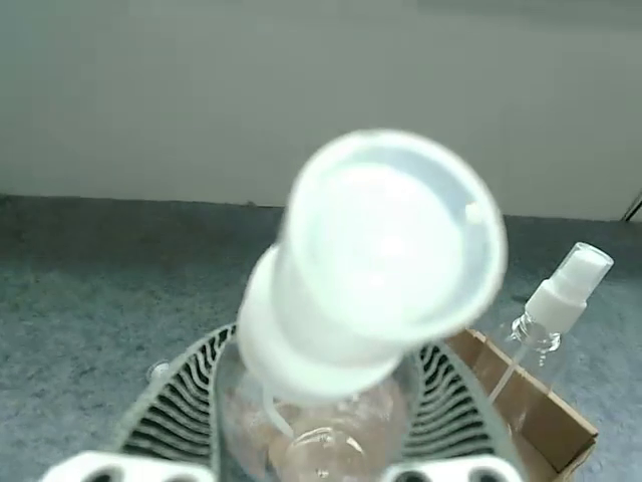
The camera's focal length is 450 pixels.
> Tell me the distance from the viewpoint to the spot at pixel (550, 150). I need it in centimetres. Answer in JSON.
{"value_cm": 44.7}
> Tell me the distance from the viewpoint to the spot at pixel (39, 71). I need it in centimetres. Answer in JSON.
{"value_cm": 39.0}
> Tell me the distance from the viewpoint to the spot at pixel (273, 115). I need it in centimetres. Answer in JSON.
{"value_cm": 41.9}
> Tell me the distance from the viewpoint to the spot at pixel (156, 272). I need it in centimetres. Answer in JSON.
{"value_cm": 38.5}
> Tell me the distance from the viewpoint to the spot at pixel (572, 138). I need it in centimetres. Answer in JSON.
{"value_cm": 43.9}
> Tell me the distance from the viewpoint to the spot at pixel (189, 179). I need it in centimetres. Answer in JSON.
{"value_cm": 45.7}
